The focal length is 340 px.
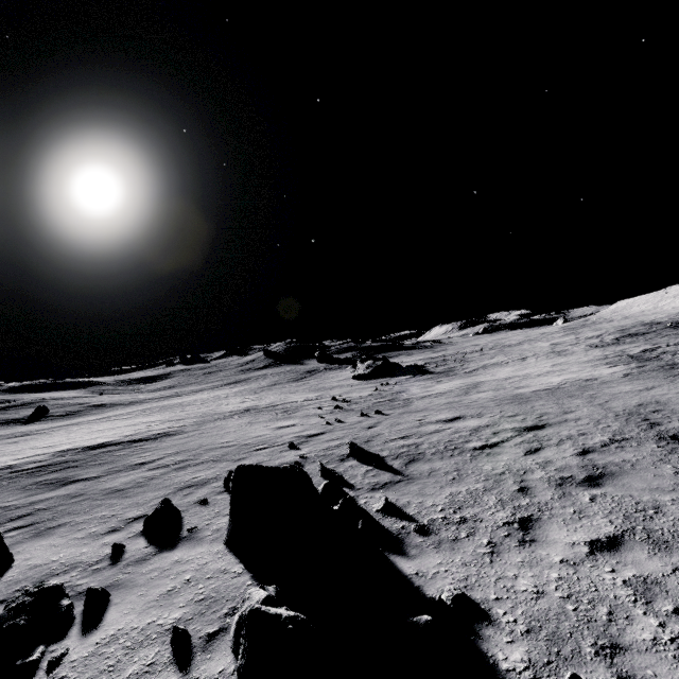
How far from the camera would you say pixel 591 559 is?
4.48 meters

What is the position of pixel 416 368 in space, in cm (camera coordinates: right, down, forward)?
(894, 339, 3947)

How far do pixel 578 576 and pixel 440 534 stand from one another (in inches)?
75.4

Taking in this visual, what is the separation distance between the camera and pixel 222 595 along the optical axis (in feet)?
15.7

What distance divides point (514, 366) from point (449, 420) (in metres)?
17.6

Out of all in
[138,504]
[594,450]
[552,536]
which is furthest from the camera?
[138,504]

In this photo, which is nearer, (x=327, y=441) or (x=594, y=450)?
(x=594, y=450)

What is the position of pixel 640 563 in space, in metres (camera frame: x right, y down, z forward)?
(3.79, 2.83, 4.28)

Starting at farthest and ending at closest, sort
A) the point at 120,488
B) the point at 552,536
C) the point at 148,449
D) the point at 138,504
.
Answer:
the point at 148,449
the point at 120,488
the point at 138,504
the point at 552,536

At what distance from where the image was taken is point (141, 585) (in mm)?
5297

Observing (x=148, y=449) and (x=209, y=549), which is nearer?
(x=209, y=549)

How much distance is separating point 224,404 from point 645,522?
96.3 feet

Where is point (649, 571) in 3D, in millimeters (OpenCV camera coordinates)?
(3774, 2819, 4129)

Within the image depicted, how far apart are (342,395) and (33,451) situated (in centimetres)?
1906

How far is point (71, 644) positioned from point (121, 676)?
1.15m

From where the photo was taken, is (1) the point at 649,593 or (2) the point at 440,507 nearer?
(1) the point at 649,593

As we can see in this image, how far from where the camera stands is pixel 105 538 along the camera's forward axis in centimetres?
716

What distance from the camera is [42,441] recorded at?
2262 centimetres

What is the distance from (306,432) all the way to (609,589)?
11819 mm

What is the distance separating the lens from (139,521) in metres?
7.82

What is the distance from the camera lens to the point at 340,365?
208 feet

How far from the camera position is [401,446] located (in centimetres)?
1082

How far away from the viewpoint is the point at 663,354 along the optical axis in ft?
67.4
